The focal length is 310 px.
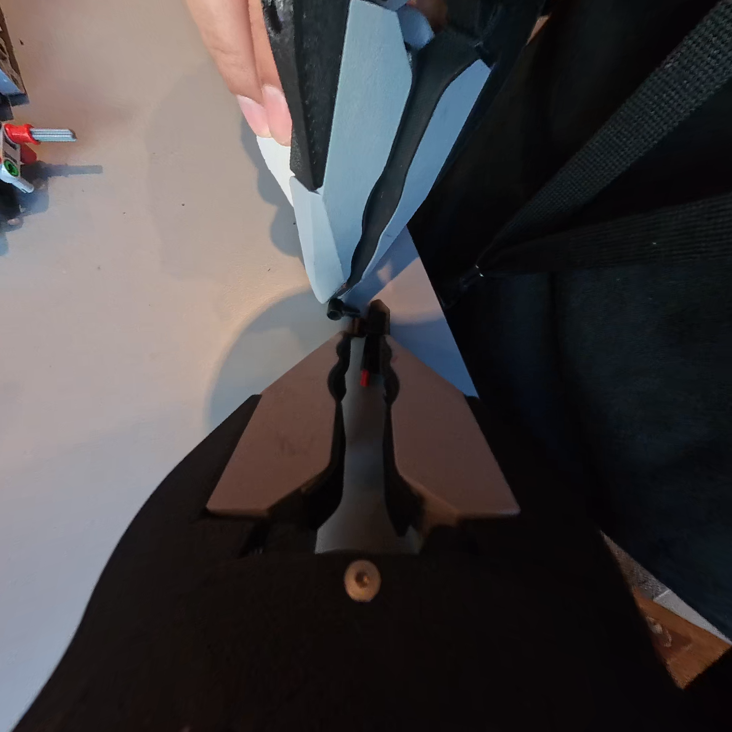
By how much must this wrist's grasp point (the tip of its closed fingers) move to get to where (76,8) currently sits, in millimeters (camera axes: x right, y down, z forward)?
(-154, -175, 11)

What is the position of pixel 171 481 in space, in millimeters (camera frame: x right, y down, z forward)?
(-44, 26, 69)

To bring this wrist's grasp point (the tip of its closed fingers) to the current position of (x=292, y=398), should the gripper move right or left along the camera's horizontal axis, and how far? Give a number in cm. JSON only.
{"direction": "left", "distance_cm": 2.2}

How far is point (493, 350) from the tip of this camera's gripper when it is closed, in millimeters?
67

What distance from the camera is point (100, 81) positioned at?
159mm

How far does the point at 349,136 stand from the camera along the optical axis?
85 mm

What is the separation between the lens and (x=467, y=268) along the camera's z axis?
0.167 meters

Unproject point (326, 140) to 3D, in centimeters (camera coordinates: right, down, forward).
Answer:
(-1.1, -6.0, 8.1)

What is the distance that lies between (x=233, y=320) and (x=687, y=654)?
105.7cm

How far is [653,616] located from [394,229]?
108.3 centimetres

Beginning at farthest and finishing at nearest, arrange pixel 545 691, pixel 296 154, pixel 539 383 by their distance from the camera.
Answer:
pixel 539 383 → pixel 296 154 → pixel 545 691

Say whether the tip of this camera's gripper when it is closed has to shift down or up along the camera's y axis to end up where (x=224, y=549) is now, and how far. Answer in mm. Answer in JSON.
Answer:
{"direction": "down", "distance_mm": 49}

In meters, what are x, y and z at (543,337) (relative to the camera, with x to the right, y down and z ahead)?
(0.080, -0.013, 0.138)

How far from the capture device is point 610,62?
10.9 centimetres

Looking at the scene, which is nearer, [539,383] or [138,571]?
[138,571]

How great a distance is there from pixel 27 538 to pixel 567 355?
0.756 ft

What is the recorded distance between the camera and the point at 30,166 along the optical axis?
14.7 centimetres

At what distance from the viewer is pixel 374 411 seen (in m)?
0.151

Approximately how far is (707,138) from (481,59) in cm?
6.8

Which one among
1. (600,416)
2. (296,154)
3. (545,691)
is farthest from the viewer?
(600,416)

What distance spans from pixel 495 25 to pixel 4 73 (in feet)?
0.697

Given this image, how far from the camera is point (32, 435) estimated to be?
129mm

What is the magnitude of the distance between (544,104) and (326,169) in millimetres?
118

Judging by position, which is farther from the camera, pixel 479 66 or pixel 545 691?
pixel 479 66

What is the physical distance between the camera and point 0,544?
12.1 cm

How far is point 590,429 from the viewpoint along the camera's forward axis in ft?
0.414

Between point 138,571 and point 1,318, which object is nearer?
point 138,571
